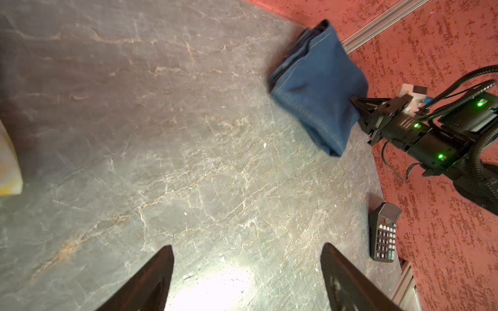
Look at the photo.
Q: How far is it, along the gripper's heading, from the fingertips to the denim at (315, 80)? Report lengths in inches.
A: 13.5 inches forward.
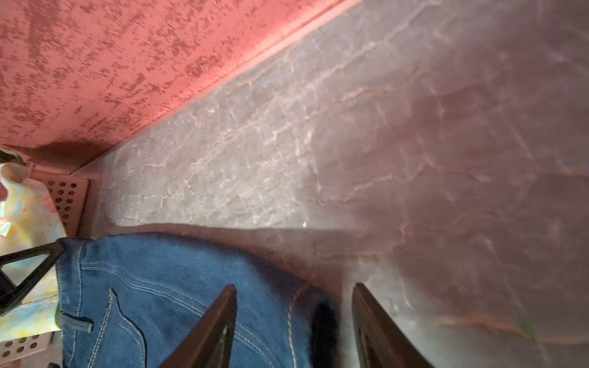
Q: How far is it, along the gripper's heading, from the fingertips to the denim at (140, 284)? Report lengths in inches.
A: 3.7 inches forward.
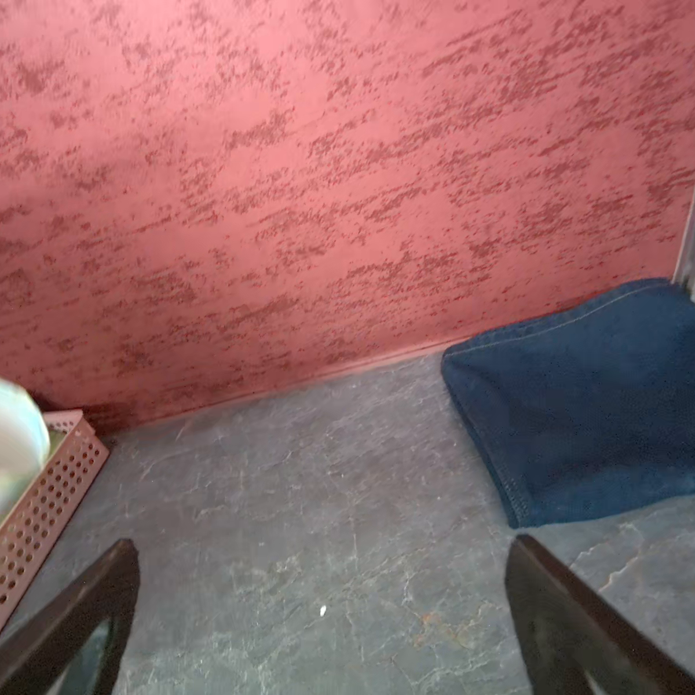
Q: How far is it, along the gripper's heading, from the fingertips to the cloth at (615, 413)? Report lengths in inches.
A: 9.0 inches forward.
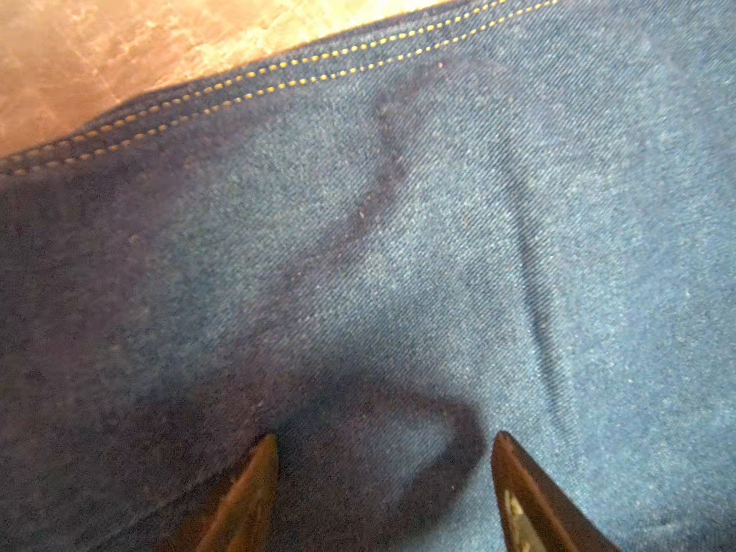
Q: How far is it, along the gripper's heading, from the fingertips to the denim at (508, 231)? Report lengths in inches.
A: 1.3 inches forward.
